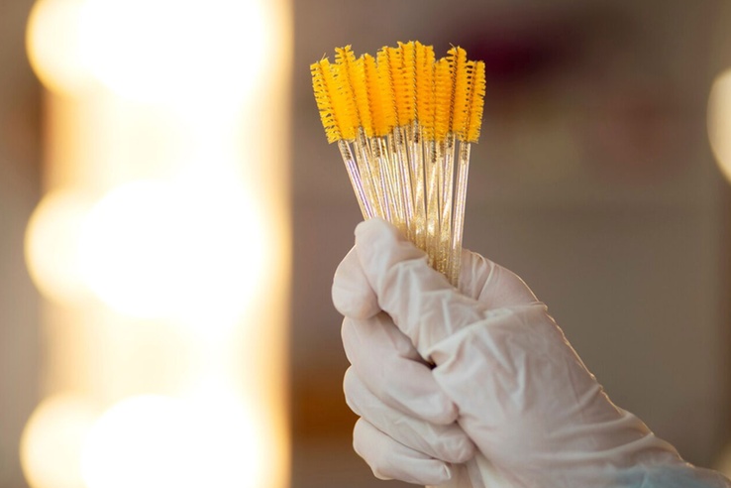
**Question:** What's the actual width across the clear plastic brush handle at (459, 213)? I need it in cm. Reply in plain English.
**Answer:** To fit around the clear plastic brush handle at (459, 213), the fingers should spread 0.3 cm.

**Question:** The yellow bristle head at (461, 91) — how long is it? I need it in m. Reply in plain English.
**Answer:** The estimated length of the yellow bristle head at (461, 91) is 0.025 m.

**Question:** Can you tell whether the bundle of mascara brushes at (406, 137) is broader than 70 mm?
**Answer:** no

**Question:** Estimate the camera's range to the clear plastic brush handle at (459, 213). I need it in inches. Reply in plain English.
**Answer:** The camera sees the clear plastic brush handle at (459, 213) at a depth of 12.7 in.

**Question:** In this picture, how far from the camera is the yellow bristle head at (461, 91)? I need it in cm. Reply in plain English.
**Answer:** Looking through the camera, the yellow bristle head at (461, 91) is about 31.0 cm away.

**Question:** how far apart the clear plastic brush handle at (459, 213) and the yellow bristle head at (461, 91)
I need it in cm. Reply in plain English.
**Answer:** A straight line from the clear plastic brush handle at (459, 213) to the yellow bristle head at (461, 91) would be 3.5 cm long.

